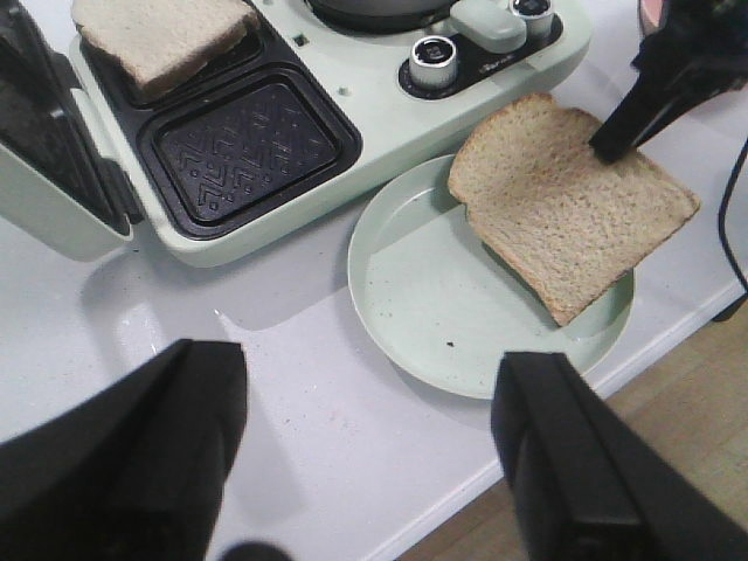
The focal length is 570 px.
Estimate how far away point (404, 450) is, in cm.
34.1
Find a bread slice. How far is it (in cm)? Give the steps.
Location: (569, 219)
Edges: (494, 114), (632, 266)
Size in pixels = √((632 - 494)² + (266 - 114)²) = 205 px
Real size ≈ 13.4 cm
Distance from the camera = focal length · real size / size in pixels = 570 · 13.4 / 205 = 37.3 cm
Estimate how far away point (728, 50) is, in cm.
27.9
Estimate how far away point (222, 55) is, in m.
0.444
